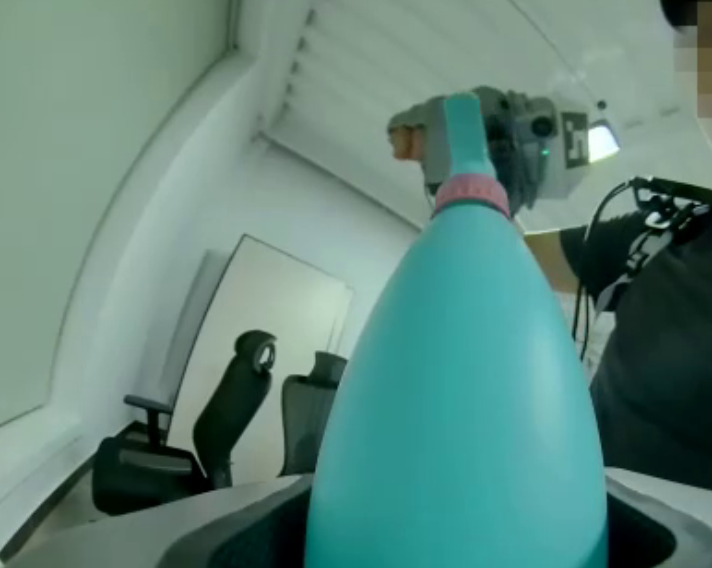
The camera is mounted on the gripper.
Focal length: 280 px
Which one is closer to the lens, point <297, 187> or point <659, 117>, in this image?
Point <659, 117>.
Which is nearer in depth, point <366, 190> or point <187, 329>?
Point <187, 329>.
Does the photo show a bottle? (Y/N)
Y.
